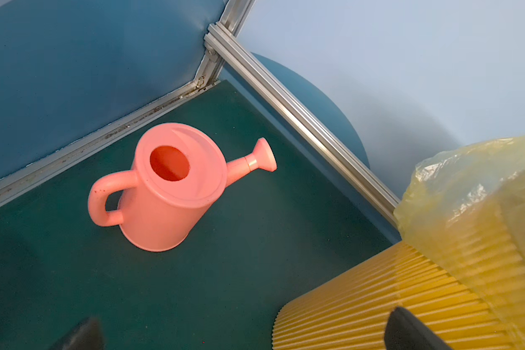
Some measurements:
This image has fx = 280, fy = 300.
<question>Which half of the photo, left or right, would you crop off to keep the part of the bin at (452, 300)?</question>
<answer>left</answer>
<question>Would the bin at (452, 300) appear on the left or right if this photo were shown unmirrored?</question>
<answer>right</answer>
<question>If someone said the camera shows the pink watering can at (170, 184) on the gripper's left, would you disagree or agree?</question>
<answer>agree</answer>
